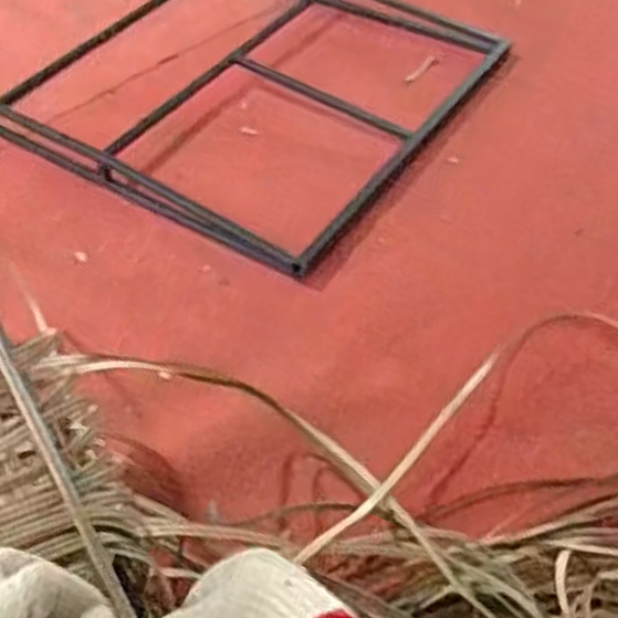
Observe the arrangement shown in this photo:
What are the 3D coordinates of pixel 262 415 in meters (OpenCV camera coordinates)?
(-0.051, 0.114, 0.968)

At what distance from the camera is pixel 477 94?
4.636 ft

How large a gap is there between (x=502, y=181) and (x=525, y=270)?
0.174 metres

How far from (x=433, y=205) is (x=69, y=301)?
500mm

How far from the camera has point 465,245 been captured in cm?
115.4

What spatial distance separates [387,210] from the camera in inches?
47.06

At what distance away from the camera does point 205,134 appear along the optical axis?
128.8cm

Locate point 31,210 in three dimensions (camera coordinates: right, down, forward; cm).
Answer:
(-38.4, -13.5, 118.1)

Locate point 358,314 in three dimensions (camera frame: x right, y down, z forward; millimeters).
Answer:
(58, 5, 1072)

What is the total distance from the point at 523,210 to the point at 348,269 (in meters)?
0.266

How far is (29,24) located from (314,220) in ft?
2.476

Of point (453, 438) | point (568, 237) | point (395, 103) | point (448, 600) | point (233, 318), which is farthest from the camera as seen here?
point (395, 103)

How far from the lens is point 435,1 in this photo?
1.595 m

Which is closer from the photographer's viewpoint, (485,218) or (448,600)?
(448,600)

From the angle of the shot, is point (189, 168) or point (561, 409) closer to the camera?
point (561, 409)

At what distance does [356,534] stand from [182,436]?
0.206 m

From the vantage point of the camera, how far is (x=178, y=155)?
125.7cm

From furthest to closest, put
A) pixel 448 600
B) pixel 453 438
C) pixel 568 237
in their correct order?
1. pixel 568 237
2. pixel 453 438
3. pixel 448 600

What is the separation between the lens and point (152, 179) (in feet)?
4.008

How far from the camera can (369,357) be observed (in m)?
1.031

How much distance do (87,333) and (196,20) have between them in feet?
2.464

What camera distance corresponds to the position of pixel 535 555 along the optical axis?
0.878m

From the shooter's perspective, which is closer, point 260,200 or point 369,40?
point 260,200
